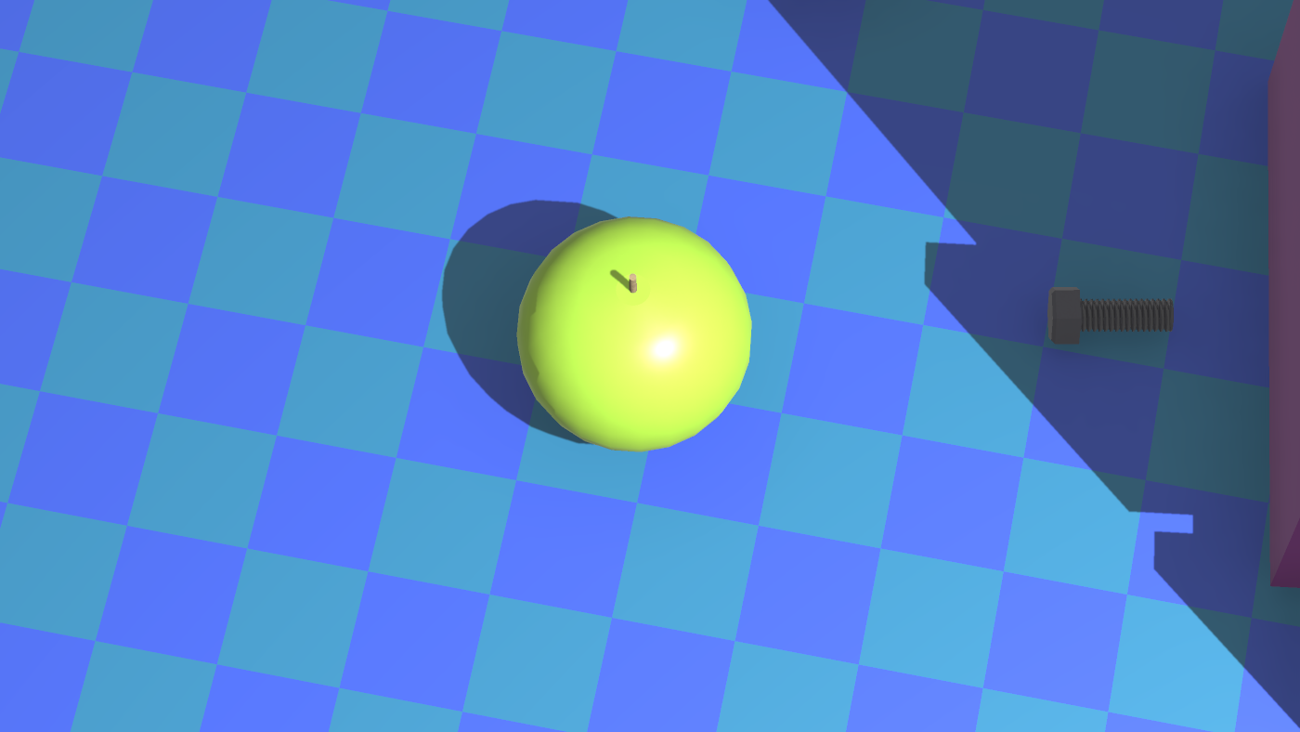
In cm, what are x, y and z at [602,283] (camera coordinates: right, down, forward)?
(-1.6, -2.7, 122.0)

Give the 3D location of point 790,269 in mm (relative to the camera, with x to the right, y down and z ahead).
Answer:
(49, -34, 1300)

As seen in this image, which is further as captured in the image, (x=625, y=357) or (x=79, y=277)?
(x=79, y=277)

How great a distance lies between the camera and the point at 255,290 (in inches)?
51.13

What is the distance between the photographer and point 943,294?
1296 mm

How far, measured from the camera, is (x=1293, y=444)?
47.81 inches

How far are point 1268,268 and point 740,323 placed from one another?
19.9 centimetres

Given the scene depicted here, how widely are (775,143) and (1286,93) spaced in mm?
181

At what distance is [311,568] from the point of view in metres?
1.258

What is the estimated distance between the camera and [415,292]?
1298 mm

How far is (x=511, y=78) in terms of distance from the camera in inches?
52.39

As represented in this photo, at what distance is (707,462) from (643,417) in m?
0.056

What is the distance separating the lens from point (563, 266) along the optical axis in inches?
48.41

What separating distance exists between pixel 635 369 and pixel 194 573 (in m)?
0.171

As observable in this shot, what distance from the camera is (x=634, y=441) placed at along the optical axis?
1.235m

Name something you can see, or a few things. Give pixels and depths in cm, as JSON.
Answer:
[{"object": "bolt", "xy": [1102, 315], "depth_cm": 127.8}]

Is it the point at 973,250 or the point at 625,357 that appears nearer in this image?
the point at 625,357

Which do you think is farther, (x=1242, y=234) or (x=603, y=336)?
(x=1242, y=234)
